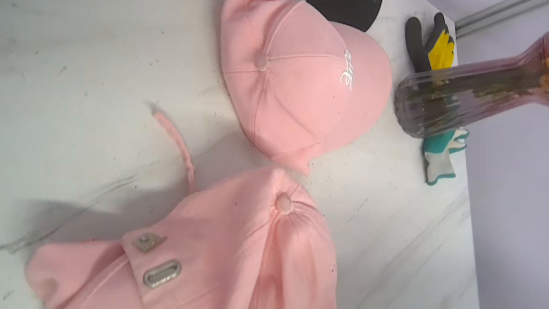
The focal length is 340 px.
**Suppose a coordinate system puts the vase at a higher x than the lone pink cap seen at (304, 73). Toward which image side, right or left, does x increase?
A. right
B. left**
A

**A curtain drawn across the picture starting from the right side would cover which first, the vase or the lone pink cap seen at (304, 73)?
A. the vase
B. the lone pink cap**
A

